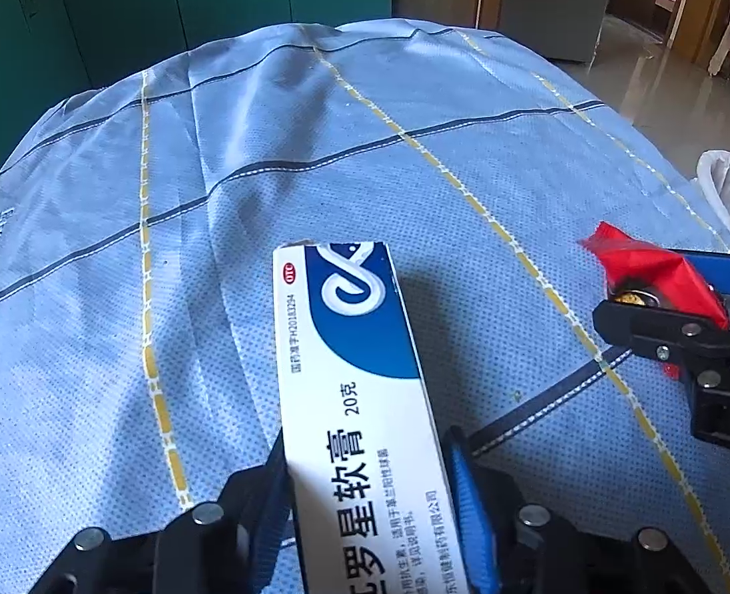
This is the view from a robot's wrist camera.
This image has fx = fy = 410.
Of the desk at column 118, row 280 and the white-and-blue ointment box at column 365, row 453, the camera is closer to the white-and-blue ointment box.
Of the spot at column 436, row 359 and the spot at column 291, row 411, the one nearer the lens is the spot at column 291, row 411.
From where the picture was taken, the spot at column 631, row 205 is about 8 inches away.
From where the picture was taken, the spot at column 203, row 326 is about 6 inches away.
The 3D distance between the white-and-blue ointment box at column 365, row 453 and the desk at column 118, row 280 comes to 6 inches.
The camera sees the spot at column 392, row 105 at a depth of 10 inches.
